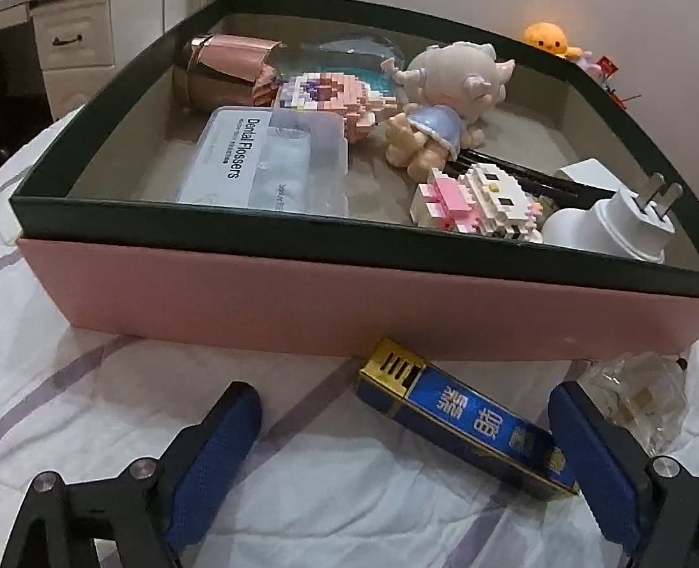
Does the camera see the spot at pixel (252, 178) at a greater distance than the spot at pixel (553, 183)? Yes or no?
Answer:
No
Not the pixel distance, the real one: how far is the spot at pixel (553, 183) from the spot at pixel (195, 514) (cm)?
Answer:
19.1 centimetres
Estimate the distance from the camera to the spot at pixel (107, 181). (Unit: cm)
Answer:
12.9 centimetres
